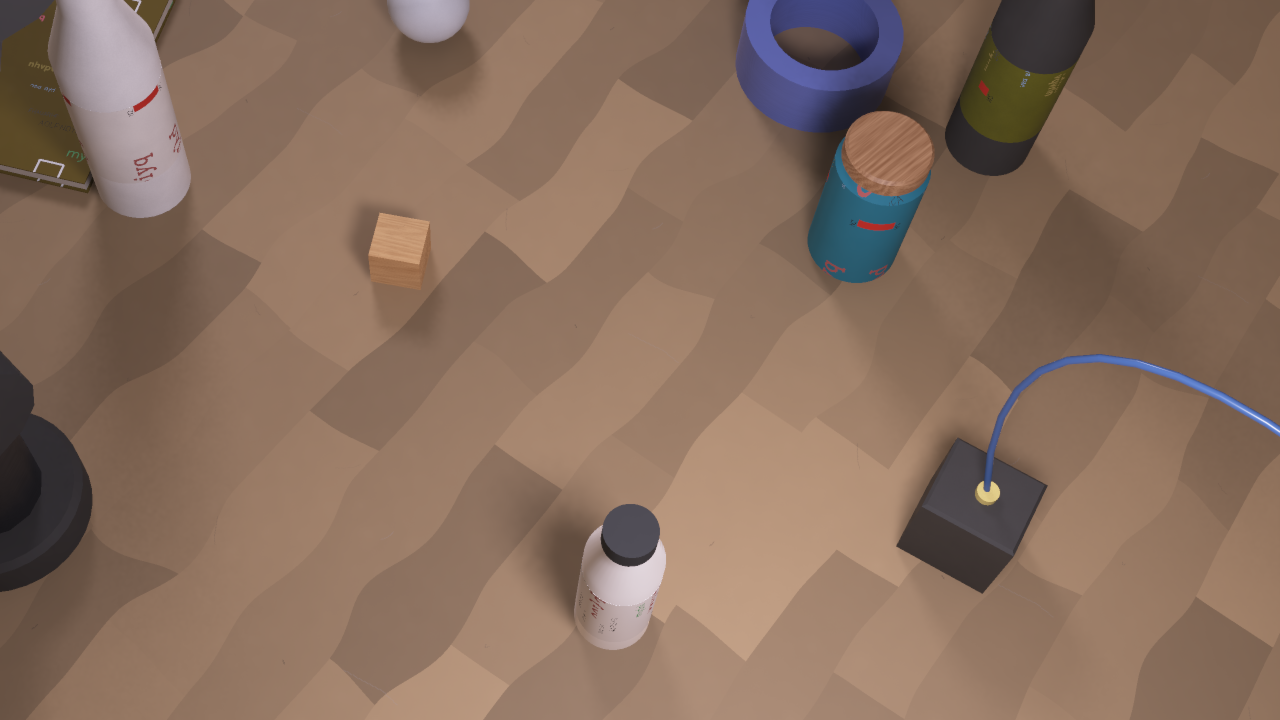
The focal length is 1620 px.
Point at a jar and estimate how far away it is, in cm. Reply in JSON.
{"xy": [870, 196], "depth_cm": 98.4}
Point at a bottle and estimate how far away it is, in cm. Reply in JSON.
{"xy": [620, 578], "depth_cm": 85.2}
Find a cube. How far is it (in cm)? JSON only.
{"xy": [399, 251], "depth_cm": 101.7}
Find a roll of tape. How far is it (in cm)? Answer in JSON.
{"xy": [813, 89], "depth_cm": 108.6}
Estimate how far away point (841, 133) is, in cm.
113.0
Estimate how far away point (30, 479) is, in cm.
89.9
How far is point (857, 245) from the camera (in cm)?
102.8
